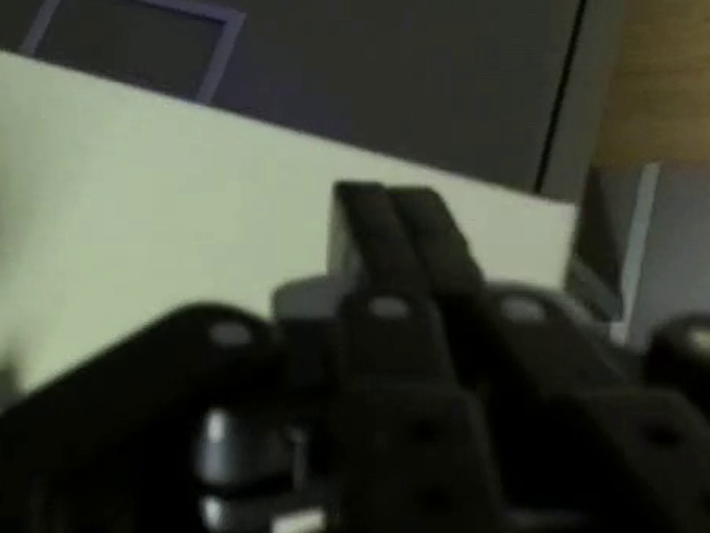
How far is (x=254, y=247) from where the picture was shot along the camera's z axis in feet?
1.070

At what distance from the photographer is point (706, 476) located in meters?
0.100

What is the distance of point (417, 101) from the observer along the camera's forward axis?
44.5 centimetres

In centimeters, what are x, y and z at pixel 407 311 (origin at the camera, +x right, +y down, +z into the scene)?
(0.6, 0.5, 13.1)

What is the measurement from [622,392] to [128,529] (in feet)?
0.159

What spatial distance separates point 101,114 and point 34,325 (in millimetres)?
71

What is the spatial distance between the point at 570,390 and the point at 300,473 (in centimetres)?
3.3

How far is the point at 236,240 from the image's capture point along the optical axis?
32.8 centimetres

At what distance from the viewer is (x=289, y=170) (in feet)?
1.108

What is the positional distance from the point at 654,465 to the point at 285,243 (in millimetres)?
233

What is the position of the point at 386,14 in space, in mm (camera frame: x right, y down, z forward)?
(12, -102, 464)

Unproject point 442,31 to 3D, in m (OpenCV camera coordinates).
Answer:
(0.034, -0.093, 0.459)

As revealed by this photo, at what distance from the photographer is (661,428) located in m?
0.106

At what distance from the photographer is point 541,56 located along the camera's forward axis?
453 mm

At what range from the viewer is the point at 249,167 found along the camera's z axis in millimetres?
338

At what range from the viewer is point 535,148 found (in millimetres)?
436
